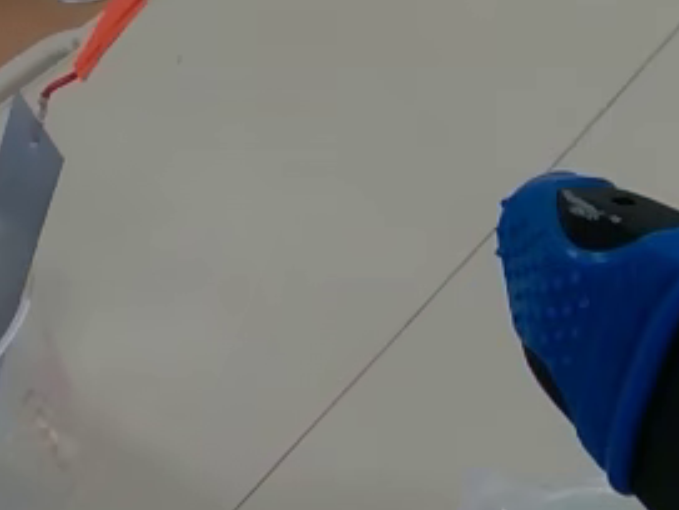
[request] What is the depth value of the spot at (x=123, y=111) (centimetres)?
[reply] Its depth is about 49.1 centimetres.
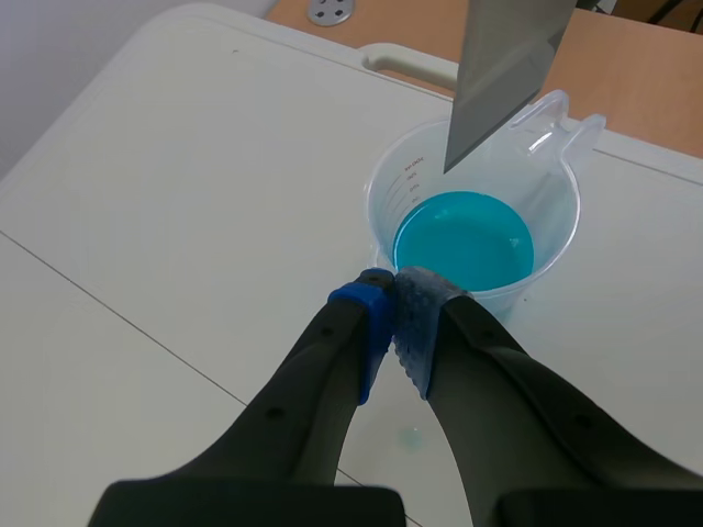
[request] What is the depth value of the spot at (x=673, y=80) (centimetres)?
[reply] Its depth is about 55.6 centimetres.
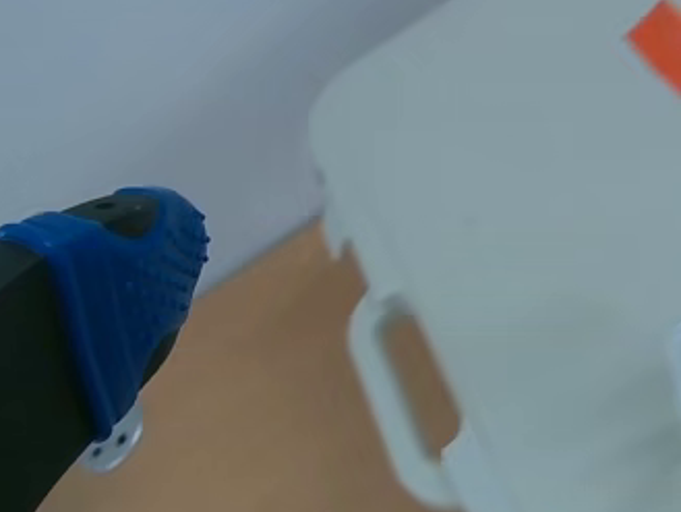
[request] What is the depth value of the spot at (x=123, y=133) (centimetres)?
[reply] Its depth is about 77.7 centimetres.
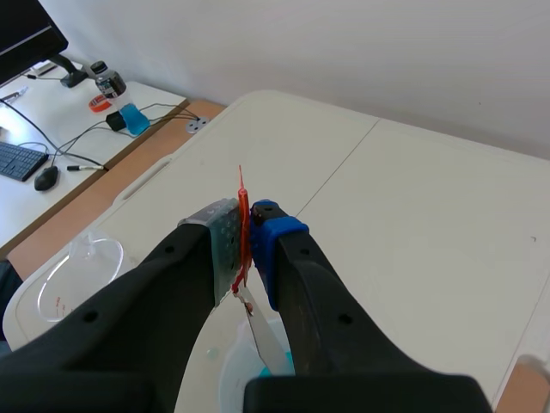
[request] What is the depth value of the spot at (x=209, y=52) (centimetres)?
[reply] Its depth is about 89.8 centimetres.
